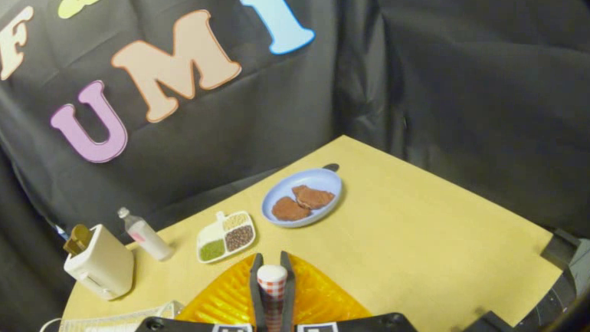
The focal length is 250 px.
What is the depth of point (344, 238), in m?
0.427
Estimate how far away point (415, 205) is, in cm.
40.4
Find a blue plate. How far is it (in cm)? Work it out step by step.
Position in the image: (320, 179)
Edges: (262, 212), (341, 186)
Span in the image = √((341 - 262)² + (212 - 186)²) = 83 px
Real span ≈ 20.2 cm
Depth = focal length · real span / span in the image = 250 · 20.2 / 83 = 60.8 cm
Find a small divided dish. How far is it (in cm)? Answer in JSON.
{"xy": [225, 237], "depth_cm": 57.6}
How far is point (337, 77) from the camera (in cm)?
87.7
